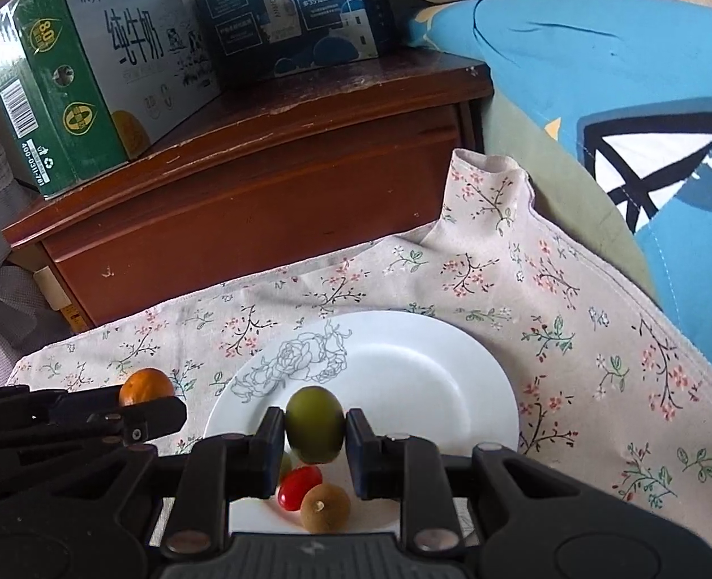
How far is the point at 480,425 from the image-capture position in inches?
9.28

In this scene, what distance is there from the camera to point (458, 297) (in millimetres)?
343

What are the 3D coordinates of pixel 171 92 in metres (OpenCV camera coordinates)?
(-0.197, -0.223, 0.398)

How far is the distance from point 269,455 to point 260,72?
21.64 inches

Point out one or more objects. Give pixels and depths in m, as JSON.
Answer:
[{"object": "red tomato", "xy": [295, 486], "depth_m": 0.216}, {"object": "green fruit", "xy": [315, 423], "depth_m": 0.130}, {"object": "white plate", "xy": [430, 368], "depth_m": 0.285}, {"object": "brown fruit", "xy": [324, 507], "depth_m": 0.194}]

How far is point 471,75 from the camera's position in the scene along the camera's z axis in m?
0.309

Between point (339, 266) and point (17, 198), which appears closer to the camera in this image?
point (339, 266)

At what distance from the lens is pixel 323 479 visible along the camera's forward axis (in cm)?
23.5

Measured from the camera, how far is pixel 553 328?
28.4 centimetres

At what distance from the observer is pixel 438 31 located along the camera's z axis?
376mm

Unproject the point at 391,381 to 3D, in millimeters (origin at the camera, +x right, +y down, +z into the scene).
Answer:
(25, 63, 285)

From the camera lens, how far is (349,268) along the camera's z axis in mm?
403

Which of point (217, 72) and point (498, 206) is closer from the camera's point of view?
point (498, 206)

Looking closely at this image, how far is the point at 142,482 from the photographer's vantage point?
71mm

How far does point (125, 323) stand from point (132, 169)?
0.590 feet

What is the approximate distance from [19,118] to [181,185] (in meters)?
0.177

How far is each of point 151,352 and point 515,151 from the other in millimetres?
370

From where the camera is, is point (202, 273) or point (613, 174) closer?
point (613, 174)
